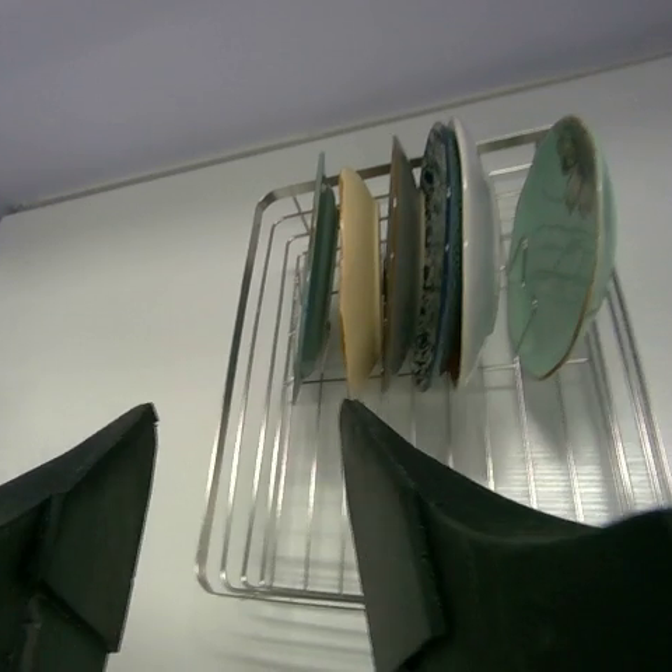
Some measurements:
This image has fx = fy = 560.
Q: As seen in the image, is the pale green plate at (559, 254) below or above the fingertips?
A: Above
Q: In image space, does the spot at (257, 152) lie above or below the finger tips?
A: Above
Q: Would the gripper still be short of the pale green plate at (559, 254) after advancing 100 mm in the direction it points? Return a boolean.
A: True
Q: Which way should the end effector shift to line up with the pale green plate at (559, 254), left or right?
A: Right
